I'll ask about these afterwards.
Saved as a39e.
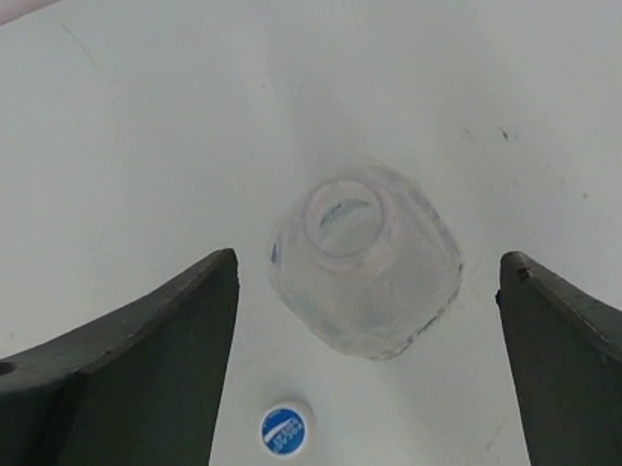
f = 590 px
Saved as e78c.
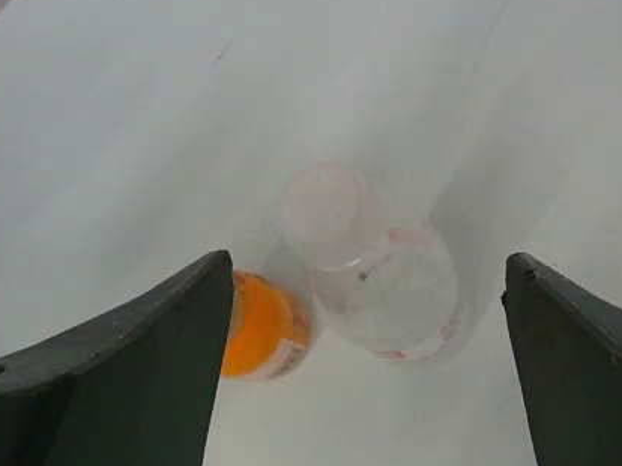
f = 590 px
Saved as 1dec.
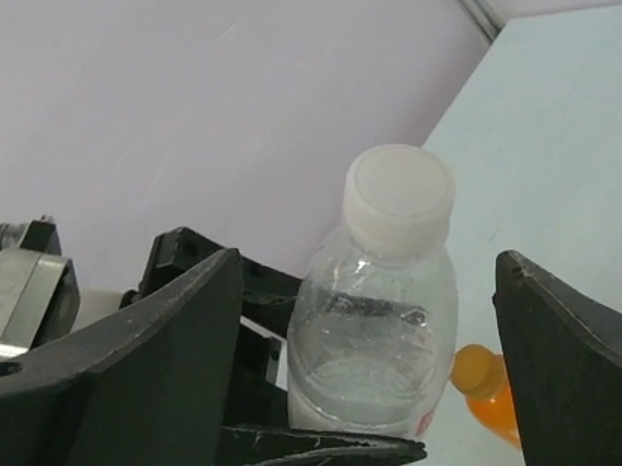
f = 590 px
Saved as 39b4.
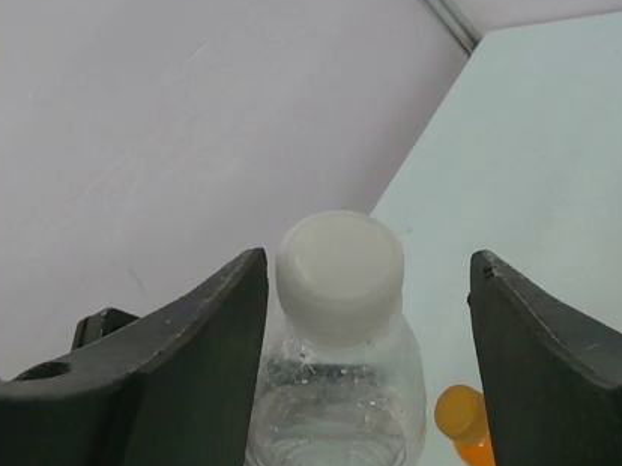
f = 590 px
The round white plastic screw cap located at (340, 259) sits 16 centimetres from the camera.
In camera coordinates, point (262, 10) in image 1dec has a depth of 81 centimetres.
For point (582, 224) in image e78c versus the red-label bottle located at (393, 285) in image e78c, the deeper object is point (582, 224) in image e78c.
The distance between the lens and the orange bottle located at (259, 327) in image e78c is 33 centimetres.
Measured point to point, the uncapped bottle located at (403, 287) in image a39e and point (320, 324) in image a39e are 5 centimetres apart.
